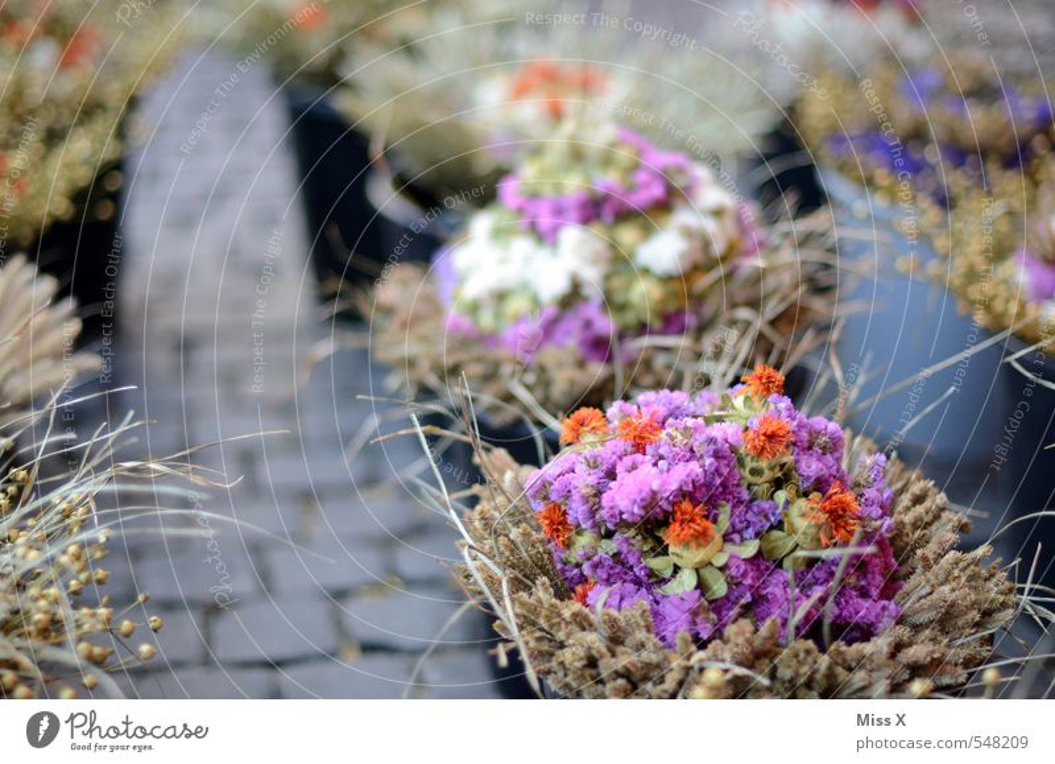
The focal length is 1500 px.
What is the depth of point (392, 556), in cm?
103.7
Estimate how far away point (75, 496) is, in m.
0.800
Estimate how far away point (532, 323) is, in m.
1.073
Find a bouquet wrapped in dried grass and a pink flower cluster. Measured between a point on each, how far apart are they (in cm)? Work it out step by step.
Bouquet wrapped in dried grass: at (728, 560), depth: about 75.8 cm
Pink flower cluster: at (722, 515), depth: about 76.4 cm
Difference across the image: about 2.2 cm
Depth difference = 76.4 - 75.8 = 0.6 cm
Distance = sqrt(difference across the image^2 + depth difference^2) = sqrt(2.2^2 + 0.6^2) = 2.3 cm
